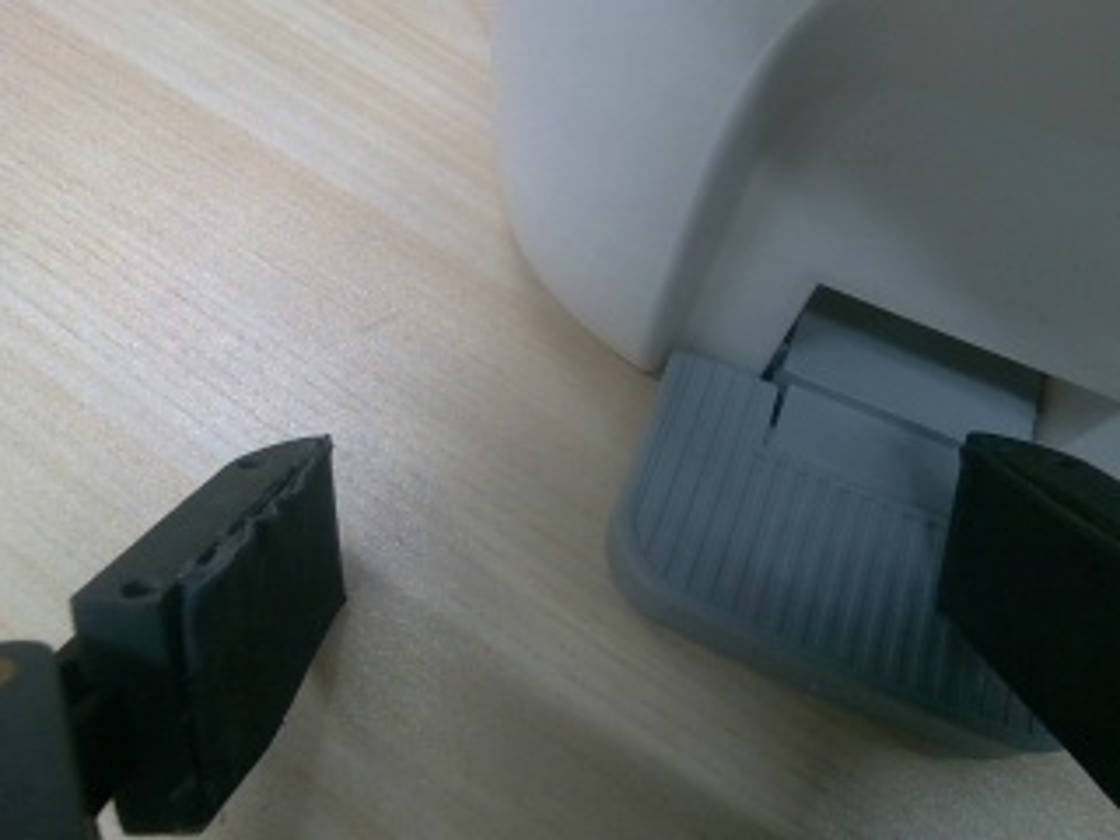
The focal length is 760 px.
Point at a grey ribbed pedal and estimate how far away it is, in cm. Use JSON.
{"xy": [775, 547], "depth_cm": 10.2}
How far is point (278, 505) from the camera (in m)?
0.073
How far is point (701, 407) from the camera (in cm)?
10.5
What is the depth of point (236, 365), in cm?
11.7
